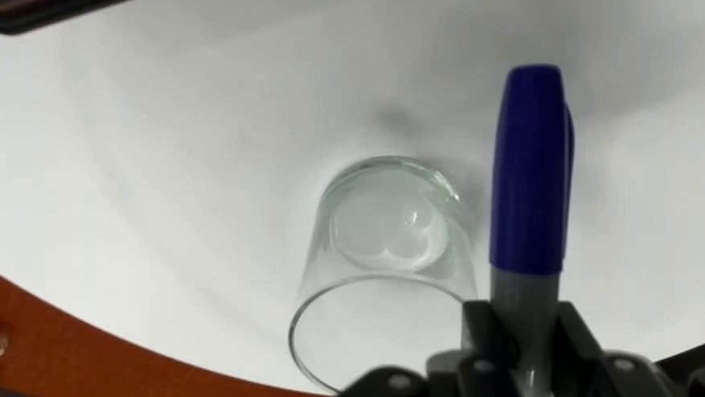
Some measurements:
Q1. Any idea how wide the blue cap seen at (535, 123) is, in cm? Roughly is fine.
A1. ~2cm

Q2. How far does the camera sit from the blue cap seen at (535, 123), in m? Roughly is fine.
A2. ~0.13m

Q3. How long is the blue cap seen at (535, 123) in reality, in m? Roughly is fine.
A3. ~0.05m

